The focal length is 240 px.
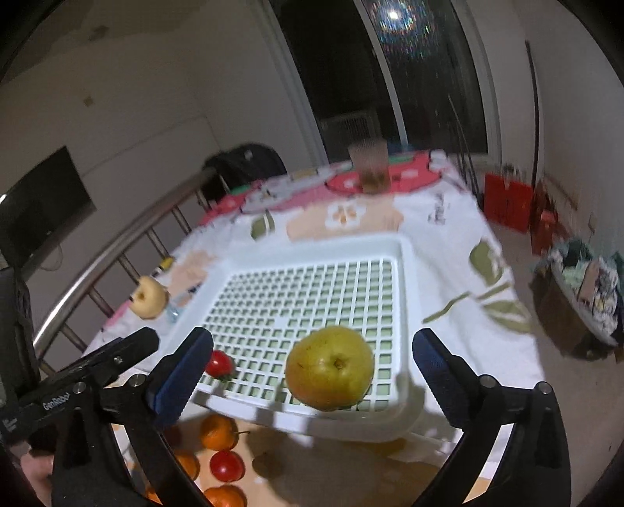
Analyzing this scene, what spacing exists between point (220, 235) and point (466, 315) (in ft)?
1.77

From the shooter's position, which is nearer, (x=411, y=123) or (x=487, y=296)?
(x=487, y=296)

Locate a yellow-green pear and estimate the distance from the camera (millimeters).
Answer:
(330, 373), 143 millimeters

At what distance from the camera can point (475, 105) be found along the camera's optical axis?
1.22 m

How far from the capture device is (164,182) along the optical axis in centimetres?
165.0

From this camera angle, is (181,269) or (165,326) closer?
(165,326)

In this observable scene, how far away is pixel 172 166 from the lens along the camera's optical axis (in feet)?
5.60

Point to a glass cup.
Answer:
(369, 169)

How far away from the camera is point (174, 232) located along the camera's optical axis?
1762 millimetres

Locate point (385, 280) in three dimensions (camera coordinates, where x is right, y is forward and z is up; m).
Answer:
(0.093, 0.283, -0.024)

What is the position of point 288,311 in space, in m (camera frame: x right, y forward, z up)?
(-0.027, 0.299, -0.064)

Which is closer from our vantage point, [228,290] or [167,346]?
[167,346]

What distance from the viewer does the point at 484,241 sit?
10.87 inches

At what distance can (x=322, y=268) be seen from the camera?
1.128 ft

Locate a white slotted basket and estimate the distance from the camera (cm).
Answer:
(406, 273), 24.8 cm

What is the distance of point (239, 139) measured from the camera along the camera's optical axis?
80.91 inches

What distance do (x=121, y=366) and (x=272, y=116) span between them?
2.18 meters

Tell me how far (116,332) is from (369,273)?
1.673 ft

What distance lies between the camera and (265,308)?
31.2cm

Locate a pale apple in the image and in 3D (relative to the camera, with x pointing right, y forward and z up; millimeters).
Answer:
[149, 298], at (-305, 379, -74)

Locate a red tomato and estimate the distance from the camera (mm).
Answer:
(219, 363), 227 mm

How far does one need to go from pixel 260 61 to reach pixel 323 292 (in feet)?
6.99
